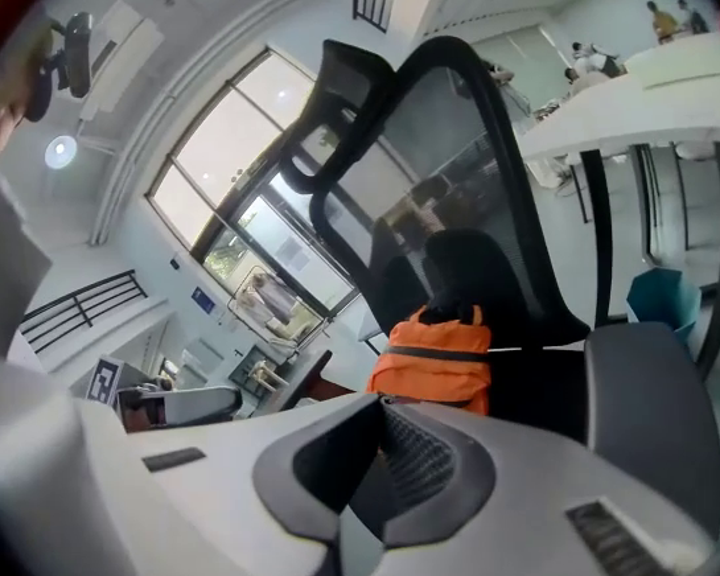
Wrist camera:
Prompt: Give the depth of the bag located at column 437, row 357 relative to the camera.
[a] 0.64 m
[b] 0.29 m
Response: b

Prompt: Give the depth of the spot at column 353, row 341 relative to the camera.
[a] 1.15 m
[b] 2.37 m
Response: b

Prompt: Give the depth of the spot at column 324, row 274 relative to the camera.
[a] 3.27 m
[b] 1.90 m
Response: a

Prompt: Give the depth of the spot at column 320, row 309 relative to the camera.
[a] 3.44 m
[b] 13.74 m
[c] 6.87 m
Response: a

